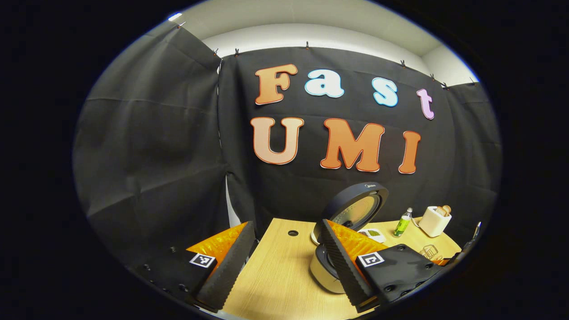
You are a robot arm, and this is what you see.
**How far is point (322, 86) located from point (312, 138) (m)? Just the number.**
0.368

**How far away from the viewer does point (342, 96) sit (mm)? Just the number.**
708

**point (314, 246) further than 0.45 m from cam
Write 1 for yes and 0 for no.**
1

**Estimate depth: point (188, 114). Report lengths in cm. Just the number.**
60.5

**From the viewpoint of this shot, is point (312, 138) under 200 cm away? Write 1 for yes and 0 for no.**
1

